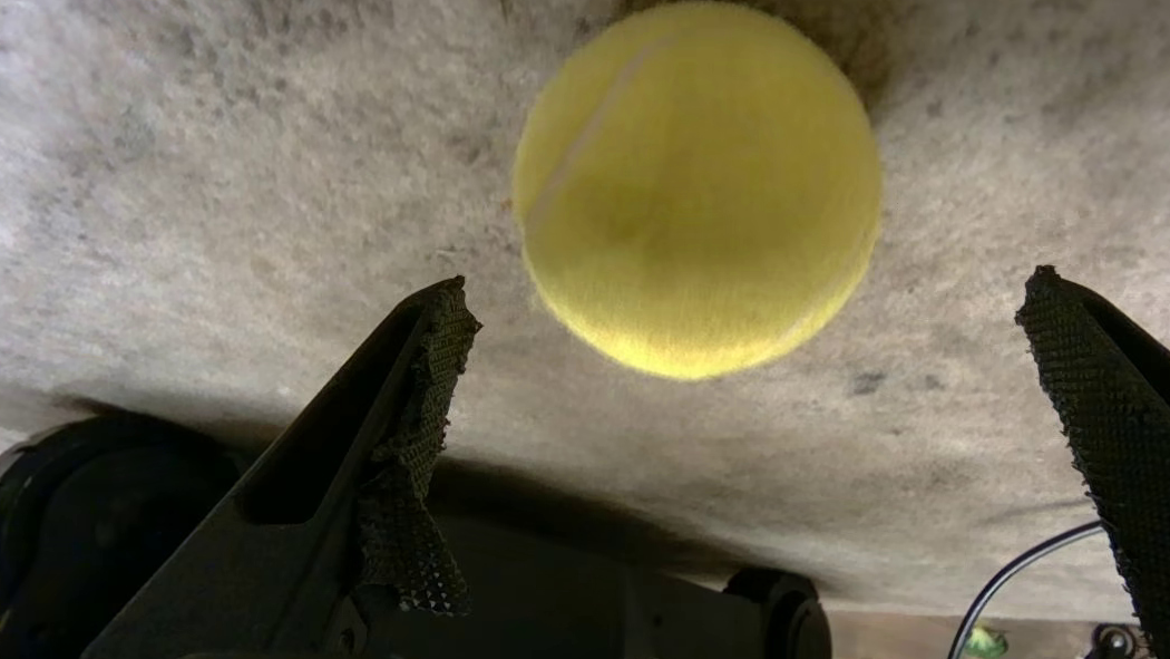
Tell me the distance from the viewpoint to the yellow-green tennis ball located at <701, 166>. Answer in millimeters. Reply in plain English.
From the viewpoint of this photo, the yellow-green tennis ball located at <701, 166> is 109 millimeters away.
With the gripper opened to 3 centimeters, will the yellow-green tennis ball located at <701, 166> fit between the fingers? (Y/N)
N
